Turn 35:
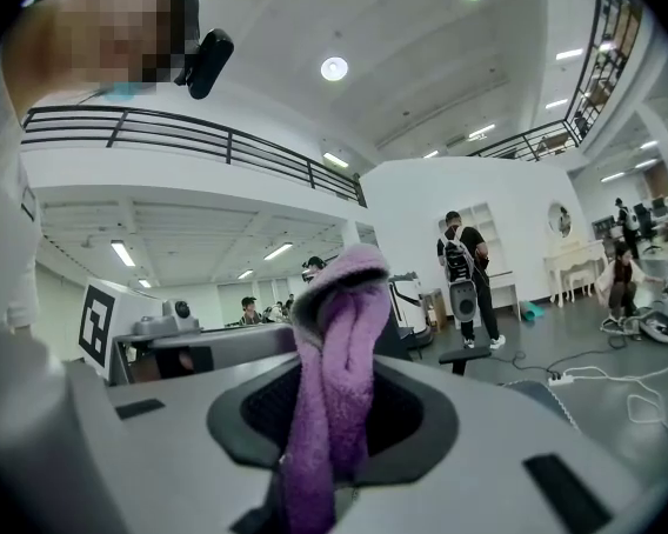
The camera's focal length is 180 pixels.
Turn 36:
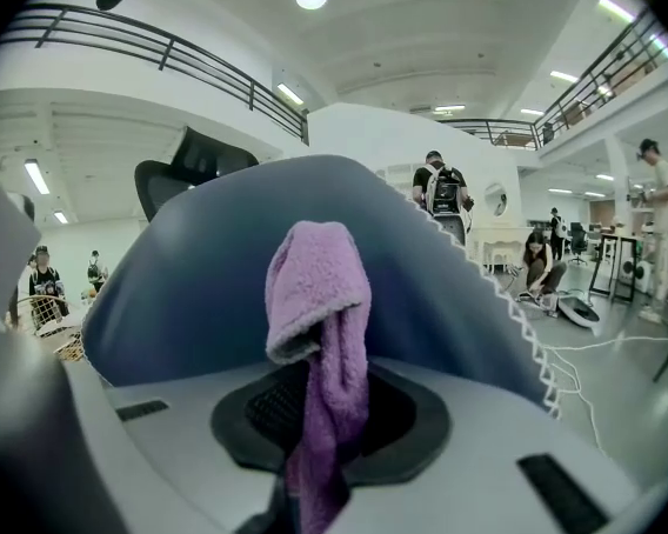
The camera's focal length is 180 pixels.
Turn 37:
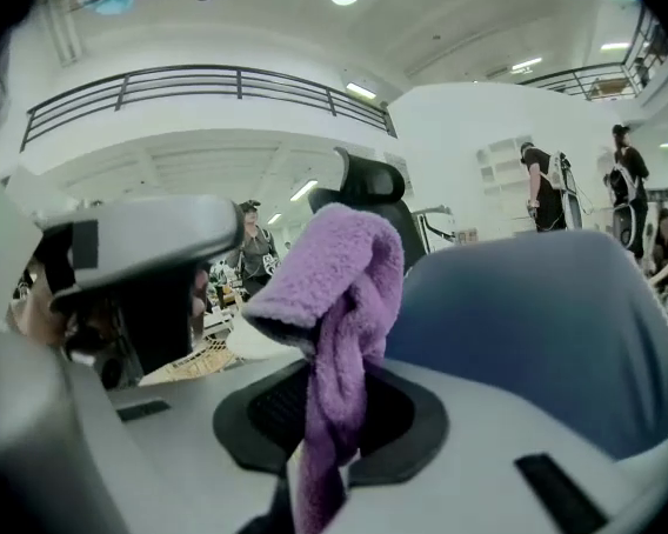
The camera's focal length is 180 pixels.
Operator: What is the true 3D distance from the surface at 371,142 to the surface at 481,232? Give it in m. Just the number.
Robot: 2.15
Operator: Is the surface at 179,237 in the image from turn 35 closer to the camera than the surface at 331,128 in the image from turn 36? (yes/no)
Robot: yes
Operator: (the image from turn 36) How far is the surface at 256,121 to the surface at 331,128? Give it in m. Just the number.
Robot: 1.47
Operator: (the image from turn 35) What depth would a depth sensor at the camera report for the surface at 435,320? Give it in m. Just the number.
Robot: 2.28
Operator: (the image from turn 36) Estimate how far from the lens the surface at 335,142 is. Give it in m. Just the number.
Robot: 2.82
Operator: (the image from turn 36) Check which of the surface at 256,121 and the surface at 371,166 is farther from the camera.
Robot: surface at 371,166
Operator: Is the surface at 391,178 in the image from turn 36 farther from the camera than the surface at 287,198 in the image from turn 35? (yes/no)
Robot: yes
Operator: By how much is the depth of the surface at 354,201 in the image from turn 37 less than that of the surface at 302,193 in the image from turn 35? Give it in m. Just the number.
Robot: 1.87
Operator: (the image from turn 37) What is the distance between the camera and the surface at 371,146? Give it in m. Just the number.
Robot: 2.37
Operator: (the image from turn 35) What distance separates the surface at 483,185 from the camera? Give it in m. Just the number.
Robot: 2.08
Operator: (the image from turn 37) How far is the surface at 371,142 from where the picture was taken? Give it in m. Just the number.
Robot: 2.36
